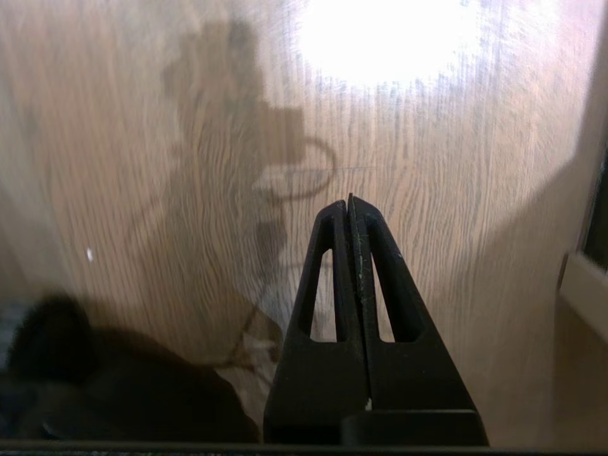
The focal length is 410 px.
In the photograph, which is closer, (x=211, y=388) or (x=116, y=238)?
(x=116, y=238)

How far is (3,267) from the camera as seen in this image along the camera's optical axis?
0.503 m

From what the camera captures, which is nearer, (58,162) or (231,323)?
(58,162)

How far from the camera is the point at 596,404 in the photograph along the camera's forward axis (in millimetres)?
612

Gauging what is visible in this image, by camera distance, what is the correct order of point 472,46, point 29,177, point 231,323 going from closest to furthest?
point 472,46, point 29,177, point 231,323

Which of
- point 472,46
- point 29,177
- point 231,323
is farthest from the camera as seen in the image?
point 231,323

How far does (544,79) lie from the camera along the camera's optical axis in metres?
0.416

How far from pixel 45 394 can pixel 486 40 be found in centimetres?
52.7

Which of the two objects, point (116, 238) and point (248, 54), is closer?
point (248, 54)

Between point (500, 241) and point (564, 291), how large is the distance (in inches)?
4.44

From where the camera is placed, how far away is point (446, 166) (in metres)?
0.451

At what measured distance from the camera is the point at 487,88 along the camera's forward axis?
419mm

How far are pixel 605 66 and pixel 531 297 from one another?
28.3 cm

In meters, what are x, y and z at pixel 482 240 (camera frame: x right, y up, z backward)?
(0.215, -0.015, -0.487)

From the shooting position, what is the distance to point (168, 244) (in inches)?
19.22

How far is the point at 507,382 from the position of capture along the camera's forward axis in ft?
1.929

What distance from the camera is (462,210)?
0.471 m

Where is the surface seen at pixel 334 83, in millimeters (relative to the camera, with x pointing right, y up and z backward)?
(31, 149, -418)

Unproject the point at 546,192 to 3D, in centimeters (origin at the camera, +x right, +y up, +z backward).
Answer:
(28.1, 4.2, -46.5)

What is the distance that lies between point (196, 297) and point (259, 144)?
0.212 m

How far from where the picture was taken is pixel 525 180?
0.458m

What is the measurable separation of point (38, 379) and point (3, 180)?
8.75 inches

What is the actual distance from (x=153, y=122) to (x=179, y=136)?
1.16 inches
